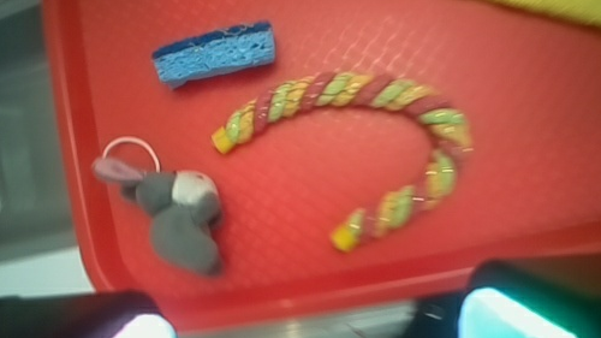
Along the image's vertical axis, the blue rectangular sponge located at column 227, row 51 is displaced from the small gray fleece plush animal located at column 182, row 202 in this direction: up.
In image terms, the vertical direction the blue rectangular sponge located at column 227, row 51 must move to reach the red textured plastic tray located at column 599, row 126 is down.
Which way the blue rectangular sponge located at column 227, row 51 moves to reach the red textured plastic tray located at column 599, row 126, left or right in the image: right.
In this picture, the small gray fleece plush animal located at column 182, row 202 is positioned, with respect to the red textured plastic tray located at column 599, row 126, to the left.
